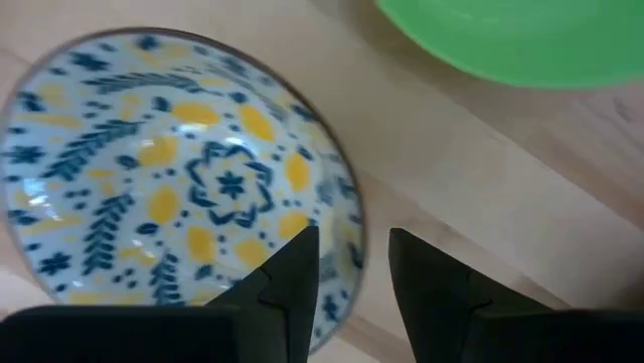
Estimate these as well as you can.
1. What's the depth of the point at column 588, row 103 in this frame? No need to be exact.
roughly 12 cm
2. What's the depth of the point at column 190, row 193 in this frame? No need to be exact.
roughly 15 cm
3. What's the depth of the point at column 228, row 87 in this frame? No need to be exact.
roughly 14 cm
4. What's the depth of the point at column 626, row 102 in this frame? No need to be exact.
roughly 12 cm
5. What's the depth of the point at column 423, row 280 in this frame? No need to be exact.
roughly 8 cm
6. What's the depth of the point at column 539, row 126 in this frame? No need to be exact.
roughly 13 cm
